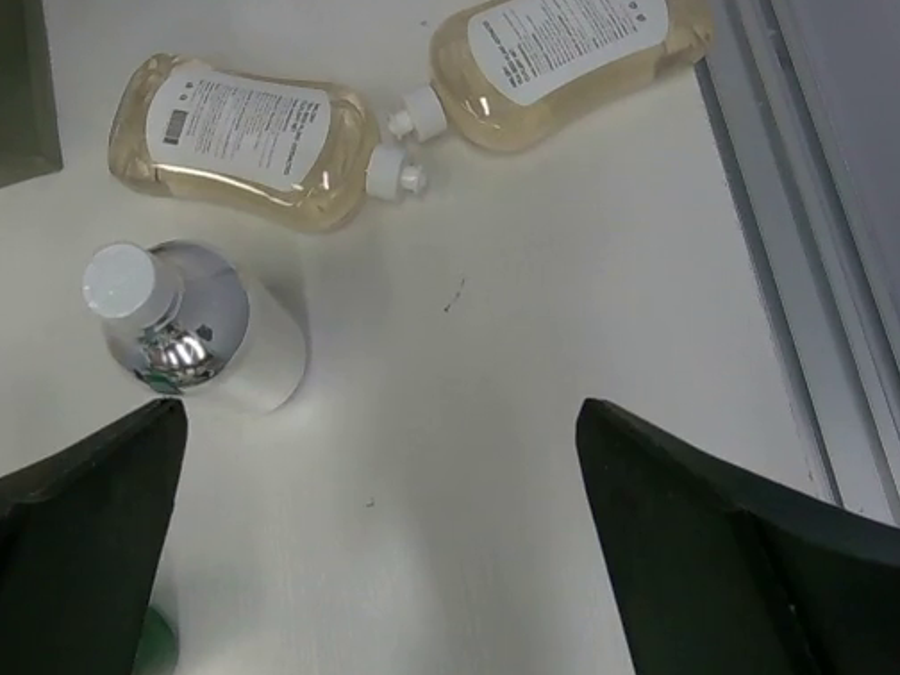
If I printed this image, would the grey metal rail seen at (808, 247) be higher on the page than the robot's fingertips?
Yes.
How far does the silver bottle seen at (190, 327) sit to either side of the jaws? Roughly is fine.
It comes to 3 inches left.
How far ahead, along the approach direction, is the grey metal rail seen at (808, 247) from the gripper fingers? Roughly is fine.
9 inches along the approach axis.
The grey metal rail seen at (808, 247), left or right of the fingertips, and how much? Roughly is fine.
Roughly 10 inches right for the grey metal rail seen at (808, 247).
